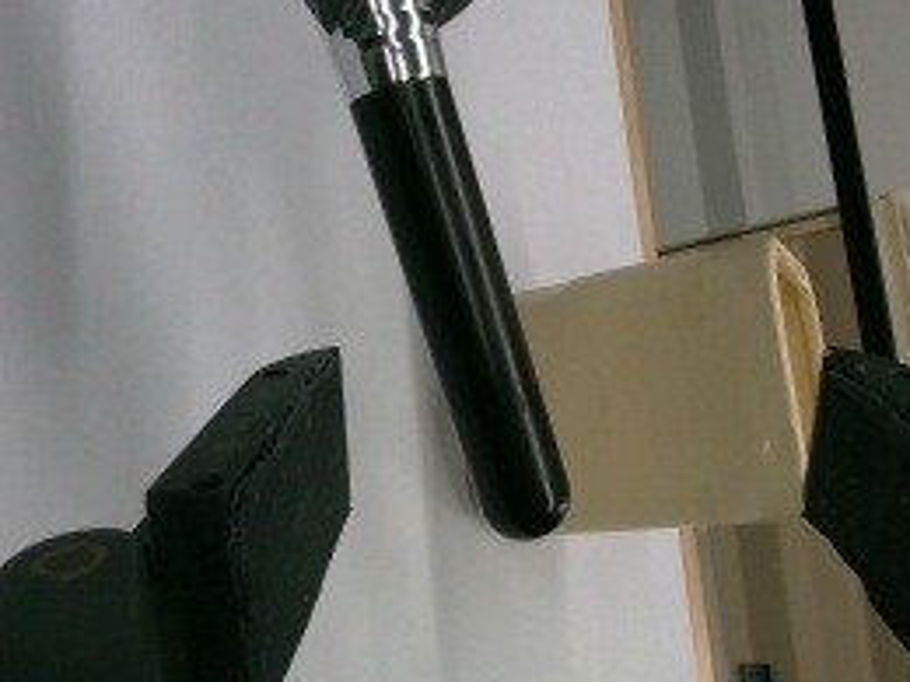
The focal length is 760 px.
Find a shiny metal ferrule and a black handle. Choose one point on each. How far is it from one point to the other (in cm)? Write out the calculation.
Shiny metal ferrule: at (386, 40), depth ~ 11.6 cm
Black handle: at (407, 120), depth ~ 11.8 cm
Gap in the image plane ~ 1.2 cm
Depth gap = 11.8 - 11.6 = 0.2 cm
Total distance = sqrt(gap in the image plane**2 + depth gap**2) = sqrt(1.2**2 + 0.2**2) = 1.2 cm
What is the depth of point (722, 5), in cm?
150.0
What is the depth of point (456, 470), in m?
0.254
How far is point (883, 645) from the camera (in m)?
1.291
